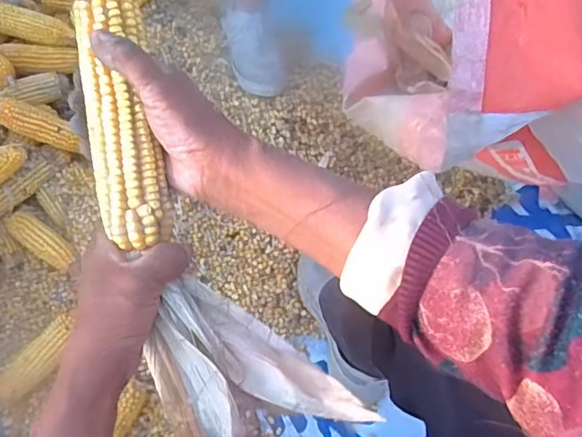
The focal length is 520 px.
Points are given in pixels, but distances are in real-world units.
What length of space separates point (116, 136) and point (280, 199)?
0.369 ft

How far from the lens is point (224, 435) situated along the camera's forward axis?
1.002ft

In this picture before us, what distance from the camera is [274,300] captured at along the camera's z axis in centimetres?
78.9

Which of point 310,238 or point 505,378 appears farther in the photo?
point 310,238

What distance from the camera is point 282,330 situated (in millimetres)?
783

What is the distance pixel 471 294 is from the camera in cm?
29.4

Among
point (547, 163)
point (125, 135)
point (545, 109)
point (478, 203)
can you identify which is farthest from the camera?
point (478, 203)

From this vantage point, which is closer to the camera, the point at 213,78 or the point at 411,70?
the point at 411,70

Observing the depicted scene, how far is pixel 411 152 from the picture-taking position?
2.034ft

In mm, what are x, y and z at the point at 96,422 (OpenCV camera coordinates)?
(-107, 113, 278)

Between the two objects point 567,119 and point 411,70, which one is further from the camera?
point 411,70

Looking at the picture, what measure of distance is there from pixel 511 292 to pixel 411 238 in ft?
0.188

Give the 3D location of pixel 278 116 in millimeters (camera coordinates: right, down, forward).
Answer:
(-21, -157, 808)

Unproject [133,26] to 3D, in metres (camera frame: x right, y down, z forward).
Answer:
(-0.102, -0.124, 0.330)

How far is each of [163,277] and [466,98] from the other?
0.331m

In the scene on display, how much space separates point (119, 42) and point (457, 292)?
0.796 ft

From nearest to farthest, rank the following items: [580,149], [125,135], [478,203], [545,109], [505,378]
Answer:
[505,378] < [125,135] < [545,109] < [580,149] < [478,203]

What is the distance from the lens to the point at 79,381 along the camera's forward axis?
0.913 ft

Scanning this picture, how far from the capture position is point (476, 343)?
0.297 metres

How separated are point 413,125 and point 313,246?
330 mm

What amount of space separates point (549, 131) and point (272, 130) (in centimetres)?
37.0

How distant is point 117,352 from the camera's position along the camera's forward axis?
296mm

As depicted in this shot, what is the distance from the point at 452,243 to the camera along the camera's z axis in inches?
11.90
